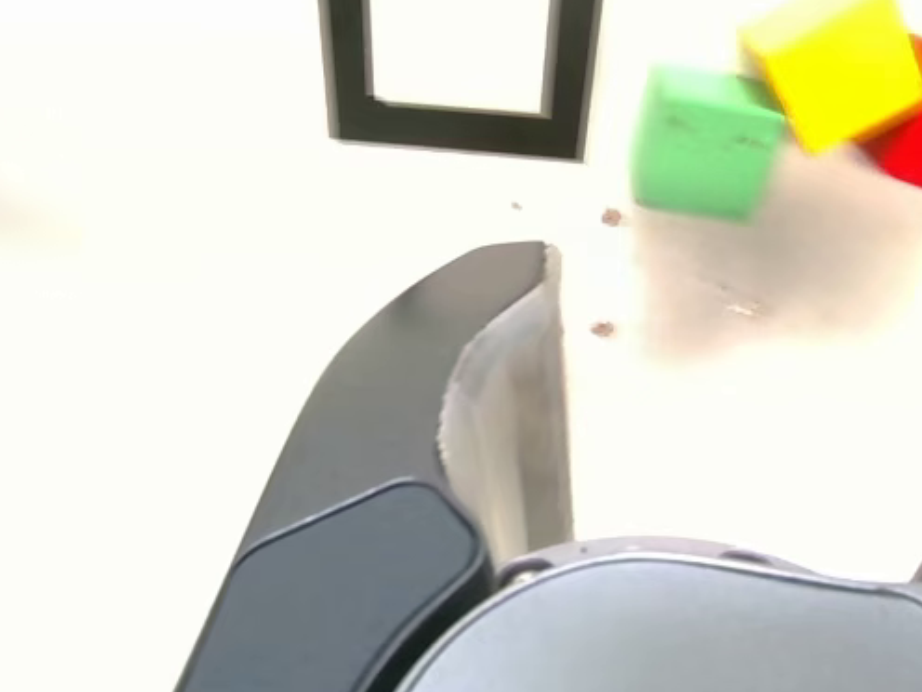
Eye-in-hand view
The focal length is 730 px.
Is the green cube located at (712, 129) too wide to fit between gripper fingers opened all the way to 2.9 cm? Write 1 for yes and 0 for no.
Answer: 1
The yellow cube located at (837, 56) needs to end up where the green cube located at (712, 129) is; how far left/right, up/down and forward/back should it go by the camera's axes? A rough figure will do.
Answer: Left by 4 cm, down by 2 cm, forward by 1 cm
